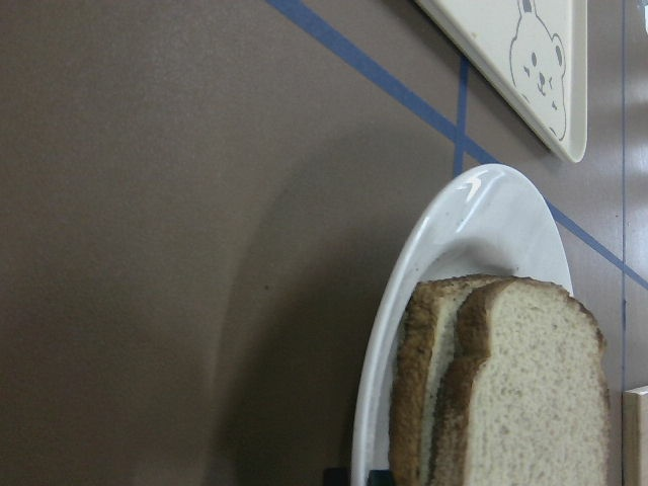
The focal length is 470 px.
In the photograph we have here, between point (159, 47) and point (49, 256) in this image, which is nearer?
point (49, 256)

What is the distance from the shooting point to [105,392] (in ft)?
0.394

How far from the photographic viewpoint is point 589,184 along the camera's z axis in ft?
1.465

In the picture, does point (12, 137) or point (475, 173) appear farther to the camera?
point (475, 173)

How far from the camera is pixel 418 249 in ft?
0.543

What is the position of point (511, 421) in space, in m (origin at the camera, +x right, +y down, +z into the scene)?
(0.067, 0.063, 0.166)

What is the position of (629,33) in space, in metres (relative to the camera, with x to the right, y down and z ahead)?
(0.395, -0.274, 0.604)

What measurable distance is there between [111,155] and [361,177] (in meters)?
0.103

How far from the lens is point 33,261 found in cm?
11.0

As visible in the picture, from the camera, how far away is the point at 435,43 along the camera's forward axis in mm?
247

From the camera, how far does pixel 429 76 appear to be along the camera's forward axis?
9.50 inches

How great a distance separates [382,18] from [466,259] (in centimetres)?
11.6

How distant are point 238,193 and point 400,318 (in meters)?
0.070

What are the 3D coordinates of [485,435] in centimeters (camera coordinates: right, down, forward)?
(5.3, 6.3, 15.6)

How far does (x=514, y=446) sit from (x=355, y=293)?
0.080 metres

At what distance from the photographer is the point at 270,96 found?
0.538 feet

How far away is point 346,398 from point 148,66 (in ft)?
0.448

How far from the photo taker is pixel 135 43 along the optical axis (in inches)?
5.09

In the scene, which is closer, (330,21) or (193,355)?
(193,355)

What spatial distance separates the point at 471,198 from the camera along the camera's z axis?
192 mm

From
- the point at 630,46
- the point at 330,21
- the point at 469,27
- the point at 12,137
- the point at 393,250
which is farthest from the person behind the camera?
the point at 630,46

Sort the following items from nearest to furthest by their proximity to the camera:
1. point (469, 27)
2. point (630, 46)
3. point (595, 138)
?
point (469, 27) < point (595, 138) < point (630, 46)

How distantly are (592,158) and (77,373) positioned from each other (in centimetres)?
48.5
